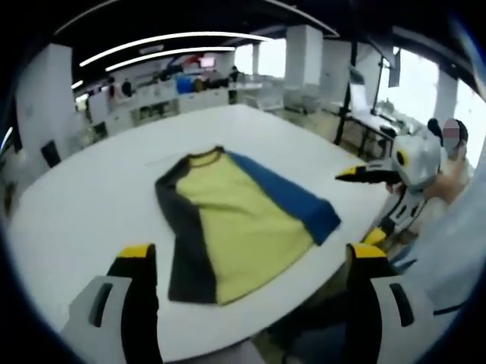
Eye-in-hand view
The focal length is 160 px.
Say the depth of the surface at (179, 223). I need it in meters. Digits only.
0.292
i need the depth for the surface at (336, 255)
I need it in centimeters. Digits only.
25.6
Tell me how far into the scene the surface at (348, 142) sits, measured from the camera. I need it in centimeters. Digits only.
227.6
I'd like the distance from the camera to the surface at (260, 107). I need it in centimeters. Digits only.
217.5
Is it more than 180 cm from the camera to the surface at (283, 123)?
no
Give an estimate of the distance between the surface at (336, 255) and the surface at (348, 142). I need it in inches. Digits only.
103.2
